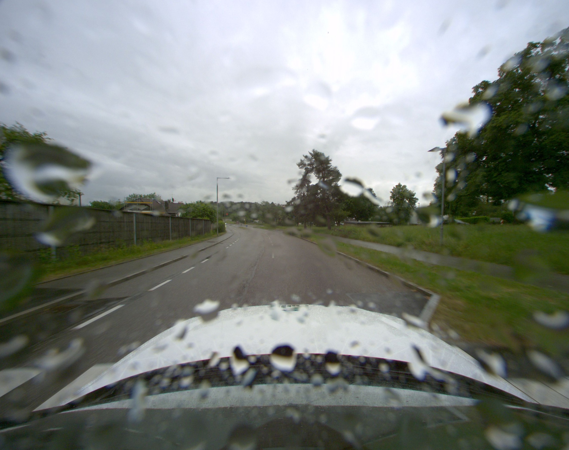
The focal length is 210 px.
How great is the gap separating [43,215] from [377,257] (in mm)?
12221

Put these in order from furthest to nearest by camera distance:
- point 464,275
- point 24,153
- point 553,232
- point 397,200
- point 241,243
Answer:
point 397,200 > point 241,243 > point 553,232 > point 464,275 > point 24,153

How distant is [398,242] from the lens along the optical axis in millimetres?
13403

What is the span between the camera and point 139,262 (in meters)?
8.89

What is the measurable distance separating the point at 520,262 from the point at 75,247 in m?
16.3

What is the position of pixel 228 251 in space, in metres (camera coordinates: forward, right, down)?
(13.15, -3.69, 1.70)

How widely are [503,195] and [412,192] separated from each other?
27.3 m

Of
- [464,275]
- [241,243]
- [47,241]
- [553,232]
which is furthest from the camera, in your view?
[241,243]

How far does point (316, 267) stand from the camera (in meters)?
7.61

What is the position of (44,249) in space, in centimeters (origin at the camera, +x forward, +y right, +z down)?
(746, -857, 88)

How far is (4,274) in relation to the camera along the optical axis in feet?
18.1

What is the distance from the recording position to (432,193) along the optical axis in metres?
34.8

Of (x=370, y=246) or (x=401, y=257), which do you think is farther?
(x=370, y=246)

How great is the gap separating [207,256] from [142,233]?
5564mm

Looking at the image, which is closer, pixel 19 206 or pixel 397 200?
pixel 19 206

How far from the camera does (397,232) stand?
638 inches

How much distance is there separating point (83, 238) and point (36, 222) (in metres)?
1.99

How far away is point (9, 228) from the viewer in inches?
256

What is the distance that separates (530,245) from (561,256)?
51.4 inches

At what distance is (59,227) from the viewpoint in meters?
8.09

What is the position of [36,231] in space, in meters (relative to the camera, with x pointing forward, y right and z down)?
(7.22, -8.56, 0.27)

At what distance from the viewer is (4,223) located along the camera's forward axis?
635cm

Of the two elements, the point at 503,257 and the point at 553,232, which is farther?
the point at 553,232
